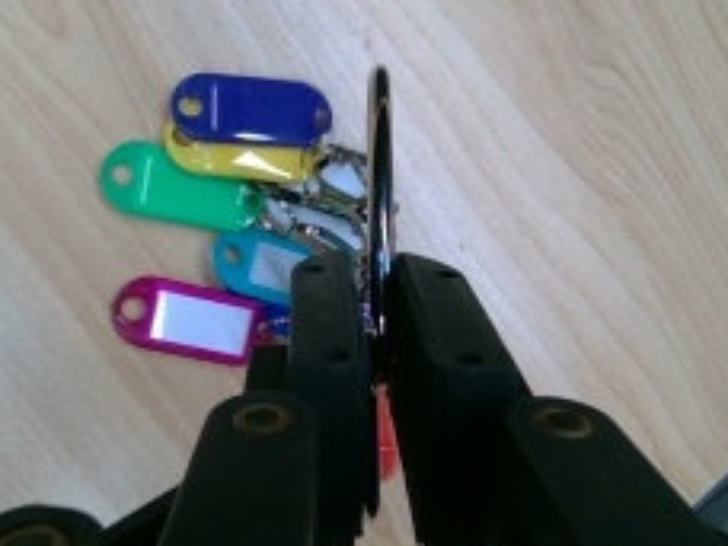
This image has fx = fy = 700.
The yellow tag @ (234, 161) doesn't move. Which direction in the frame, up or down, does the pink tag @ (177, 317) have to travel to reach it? up
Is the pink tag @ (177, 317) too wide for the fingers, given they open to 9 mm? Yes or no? yes
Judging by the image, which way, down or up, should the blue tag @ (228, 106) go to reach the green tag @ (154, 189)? down
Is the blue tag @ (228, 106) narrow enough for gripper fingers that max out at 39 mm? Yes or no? yes
